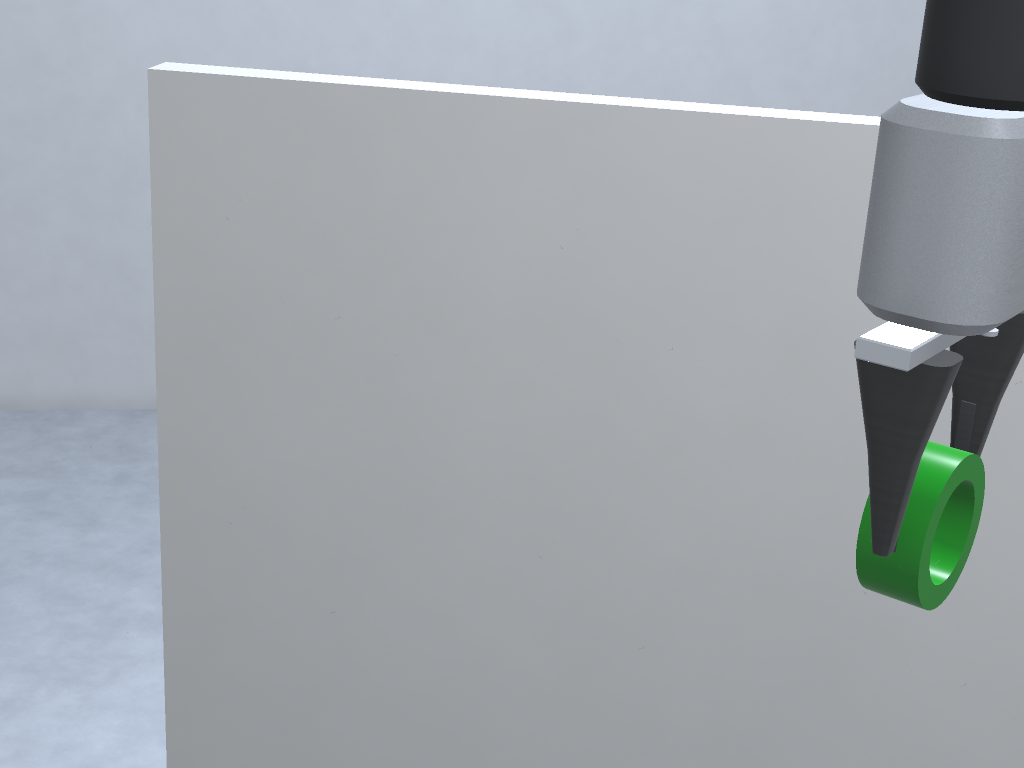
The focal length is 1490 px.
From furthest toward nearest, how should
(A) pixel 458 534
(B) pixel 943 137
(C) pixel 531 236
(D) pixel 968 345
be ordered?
1. (A) pixel 458 534
2. (C) pixel 531 236
3. (D) pixel 968 345
4. (B) pixel 943 137

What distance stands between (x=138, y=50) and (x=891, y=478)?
2474 millimetres

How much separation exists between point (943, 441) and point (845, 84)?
2.449 m

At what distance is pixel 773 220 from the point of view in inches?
21.88

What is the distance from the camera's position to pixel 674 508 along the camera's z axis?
600 millimetres

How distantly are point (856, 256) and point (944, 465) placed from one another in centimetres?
15.2

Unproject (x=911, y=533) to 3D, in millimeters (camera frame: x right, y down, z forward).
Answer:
(112, 42, 415)

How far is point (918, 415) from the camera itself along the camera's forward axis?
1.276 ft

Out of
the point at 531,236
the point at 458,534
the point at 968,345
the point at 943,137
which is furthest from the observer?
the point at 458,534

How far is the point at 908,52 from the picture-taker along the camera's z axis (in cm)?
289.6

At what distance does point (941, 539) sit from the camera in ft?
1.475

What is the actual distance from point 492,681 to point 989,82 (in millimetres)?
356

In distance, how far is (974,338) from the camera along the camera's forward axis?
44.0 centimetres

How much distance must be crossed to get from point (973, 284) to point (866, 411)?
0.146 ft

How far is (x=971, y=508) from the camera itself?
0.444 meters

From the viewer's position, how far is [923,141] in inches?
14.65

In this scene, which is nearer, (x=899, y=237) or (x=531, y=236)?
(x=899, y=237)

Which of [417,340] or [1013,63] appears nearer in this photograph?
[1013,63]

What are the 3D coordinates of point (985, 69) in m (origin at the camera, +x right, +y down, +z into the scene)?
(0.119, -0.079, 0.374)

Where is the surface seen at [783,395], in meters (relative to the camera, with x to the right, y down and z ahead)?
(0.105, 0.004, 0.578)

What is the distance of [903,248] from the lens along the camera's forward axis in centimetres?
38.2

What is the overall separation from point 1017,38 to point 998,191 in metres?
0.038

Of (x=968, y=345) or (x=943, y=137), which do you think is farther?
(x=968, y=345)
